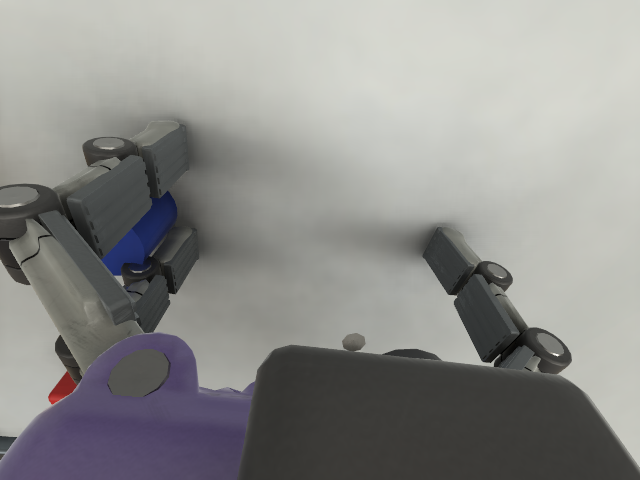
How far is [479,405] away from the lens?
0.024 m

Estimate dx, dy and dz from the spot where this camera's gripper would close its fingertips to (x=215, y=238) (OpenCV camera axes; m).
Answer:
(-0.057, 0.010, 0.007)

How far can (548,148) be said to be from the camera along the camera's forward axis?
5.15 inches

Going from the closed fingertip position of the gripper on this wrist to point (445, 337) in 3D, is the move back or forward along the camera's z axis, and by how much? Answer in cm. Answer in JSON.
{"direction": "forward", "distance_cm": 5.4}

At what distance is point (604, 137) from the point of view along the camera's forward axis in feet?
0.419

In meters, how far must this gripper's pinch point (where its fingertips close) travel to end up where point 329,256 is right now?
0.025

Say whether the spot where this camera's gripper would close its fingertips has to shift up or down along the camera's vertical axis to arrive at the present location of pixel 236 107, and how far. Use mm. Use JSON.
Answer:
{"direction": "up", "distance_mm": 45}

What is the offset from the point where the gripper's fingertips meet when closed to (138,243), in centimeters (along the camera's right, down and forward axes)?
(-7.5, 1.2, -3.3)

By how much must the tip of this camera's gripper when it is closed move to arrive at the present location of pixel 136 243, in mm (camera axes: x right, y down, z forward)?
(-76, 12, -32)

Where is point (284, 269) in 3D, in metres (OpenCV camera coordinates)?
(-0.021, 0.017, 0.173)

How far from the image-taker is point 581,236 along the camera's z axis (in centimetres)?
15.7

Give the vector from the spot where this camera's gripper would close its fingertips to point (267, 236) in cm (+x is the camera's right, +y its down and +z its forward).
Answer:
(-2.8, 0.9, 0.6)

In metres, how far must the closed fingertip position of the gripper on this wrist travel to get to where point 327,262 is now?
0.029

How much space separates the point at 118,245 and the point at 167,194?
3.4 cm

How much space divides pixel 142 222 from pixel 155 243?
0.014 m

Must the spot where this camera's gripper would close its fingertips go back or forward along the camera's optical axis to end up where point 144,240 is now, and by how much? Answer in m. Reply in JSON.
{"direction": "back", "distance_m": 0.031}

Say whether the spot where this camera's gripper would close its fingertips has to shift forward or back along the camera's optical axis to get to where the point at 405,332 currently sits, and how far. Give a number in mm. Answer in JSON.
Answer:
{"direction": "forward", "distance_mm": 51}

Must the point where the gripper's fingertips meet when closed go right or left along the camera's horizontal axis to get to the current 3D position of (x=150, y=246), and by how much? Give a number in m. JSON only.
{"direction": "left", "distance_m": 0.074}

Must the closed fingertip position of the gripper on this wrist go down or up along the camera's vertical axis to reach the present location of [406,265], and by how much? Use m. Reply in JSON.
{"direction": "down", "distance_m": 0.025}

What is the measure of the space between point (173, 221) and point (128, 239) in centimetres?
3.1
